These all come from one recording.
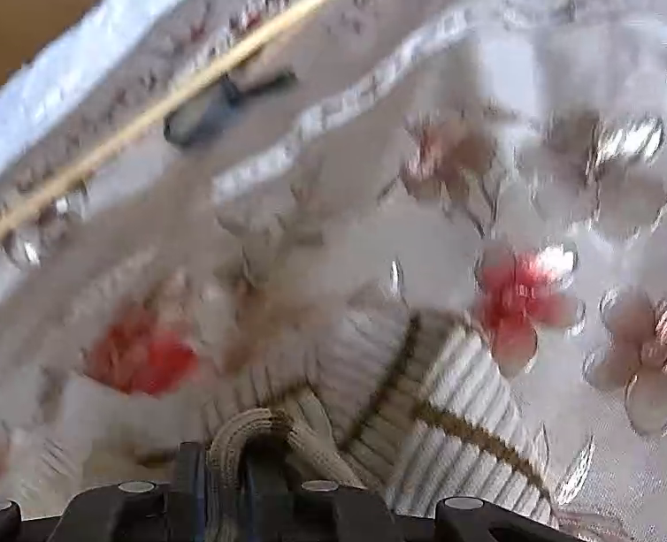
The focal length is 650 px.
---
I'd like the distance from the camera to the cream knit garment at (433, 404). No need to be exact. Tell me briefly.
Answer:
16 cm or so.
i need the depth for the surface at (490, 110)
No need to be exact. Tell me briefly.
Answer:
Around 24 cm.
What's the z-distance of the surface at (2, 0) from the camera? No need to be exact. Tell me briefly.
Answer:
Roughly 175 cm.
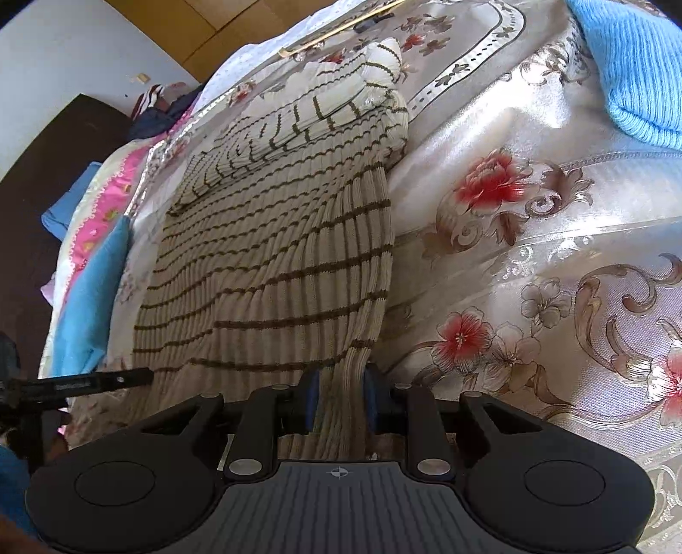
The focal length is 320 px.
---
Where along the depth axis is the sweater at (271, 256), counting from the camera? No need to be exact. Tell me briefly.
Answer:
Roughly 24 cm from the viewpoint.
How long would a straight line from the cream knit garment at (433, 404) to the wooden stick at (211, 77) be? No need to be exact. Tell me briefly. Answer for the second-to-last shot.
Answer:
They're about 36 cm apart.
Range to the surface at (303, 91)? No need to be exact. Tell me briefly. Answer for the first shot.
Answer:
The depth is 36 cm.
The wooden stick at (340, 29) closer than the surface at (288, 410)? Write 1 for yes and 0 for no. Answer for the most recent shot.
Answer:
0
